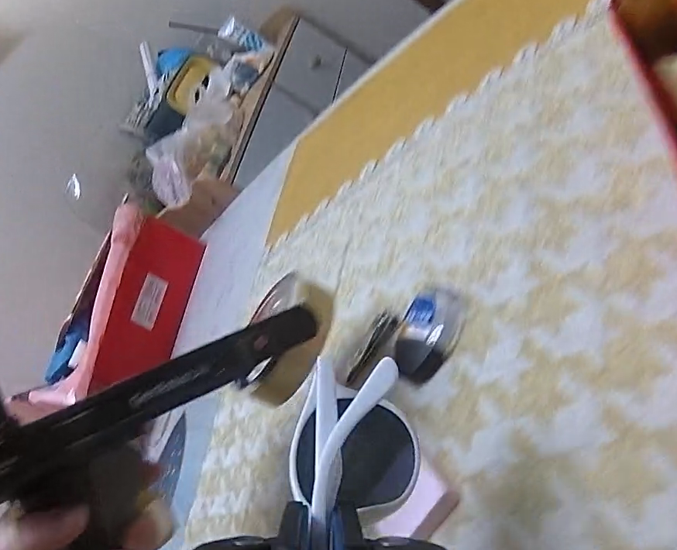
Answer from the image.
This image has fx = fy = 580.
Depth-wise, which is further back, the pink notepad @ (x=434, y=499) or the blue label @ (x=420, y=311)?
The blue label.

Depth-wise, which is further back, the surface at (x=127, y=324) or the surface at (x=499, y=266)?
The surface at (x=127, y=324).

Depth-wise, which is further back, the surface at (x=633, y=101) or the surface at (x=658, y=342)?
The surface at (x=633, y=101).

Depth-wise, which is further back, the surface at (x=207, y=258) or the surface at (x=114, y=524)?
The surface at (x=207, y=258).

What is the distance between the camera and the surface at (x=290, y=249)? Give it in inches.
22.3 inches.

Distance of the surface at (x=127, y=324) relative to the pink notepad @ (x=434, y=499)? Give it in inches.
24.2 inches.

